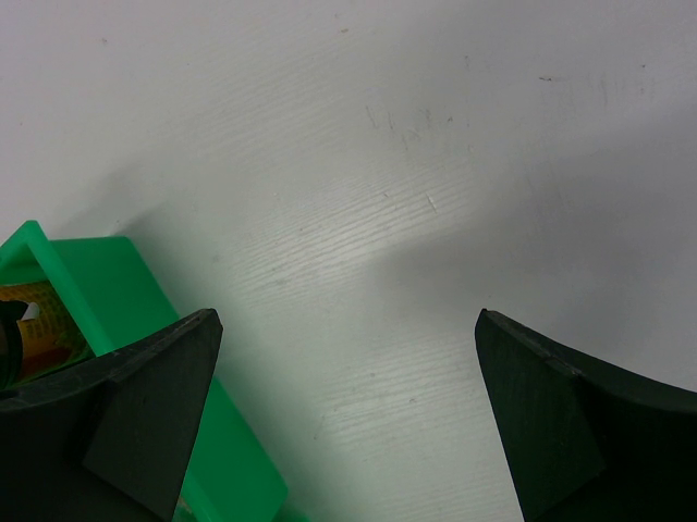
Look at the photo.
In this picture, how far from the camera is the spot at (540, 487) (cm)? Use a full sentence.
From the viewpoint of this photo, the spot at (540, 487) is 9.8cm away.

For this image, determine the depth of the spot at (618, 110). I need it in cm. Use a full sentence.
The spot at (618, 110) appears at a camera distance of 22.9cm.

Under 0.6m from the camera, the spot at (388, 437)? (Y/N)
Y

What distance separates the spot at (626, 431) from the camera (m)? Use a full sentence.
The spot at (626, 431) sits 0.067m from the camera.

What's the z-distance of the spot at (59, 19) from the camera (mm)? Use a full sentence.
The spot at (59, 19) appears at a camera distance of 316mm.

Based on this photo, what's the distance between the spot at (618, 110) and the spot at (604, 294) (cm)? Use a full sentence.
Measured point to point, the spot at (618, 110) and the spot at (604, 294) are 10.1cm apart.

